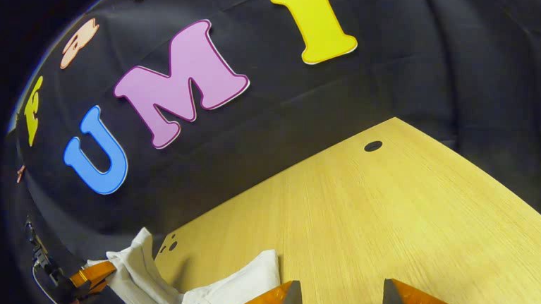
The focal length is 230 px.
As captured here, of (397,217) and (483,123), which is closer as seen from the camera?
(397,217)

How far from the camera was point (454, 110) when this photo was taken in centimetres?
53.6

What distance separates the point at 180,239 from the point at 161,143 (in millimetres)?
433

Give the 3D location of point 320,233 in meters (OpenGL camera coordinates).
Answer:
(0.088, -0.170, -0.384)

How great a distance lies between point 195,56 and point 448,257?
2.456ft

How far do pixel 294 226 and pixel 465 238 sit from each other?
338mm

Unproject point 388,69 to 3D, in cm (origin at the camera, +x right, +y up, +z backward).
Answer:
(32.4, 29.8, -57.4)

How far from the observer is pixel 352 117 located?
2.184 feet

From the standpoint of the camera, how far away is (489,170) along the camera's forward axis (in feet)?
1.505

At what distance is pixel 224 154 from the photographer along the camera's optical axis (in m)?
0.739

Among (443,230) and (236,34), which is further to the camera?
(236,34)

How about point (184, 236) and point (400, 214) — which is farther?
point (184, 236)

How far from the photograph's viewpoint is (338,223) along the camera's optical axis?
38.2 centimetres

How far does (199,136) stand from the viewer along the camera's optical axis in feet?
2.323

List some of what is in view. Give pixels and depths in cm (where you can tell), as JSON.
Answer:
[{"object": "pale wooden table", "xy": [393, 224], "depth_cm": 29.3}, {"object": "trousers", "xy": [195, 295]}]

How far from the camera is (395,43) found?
52.5 cm

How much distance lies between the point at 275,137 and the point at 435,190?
1.641 ft

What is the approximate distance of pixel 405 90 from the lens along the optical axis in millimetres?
596
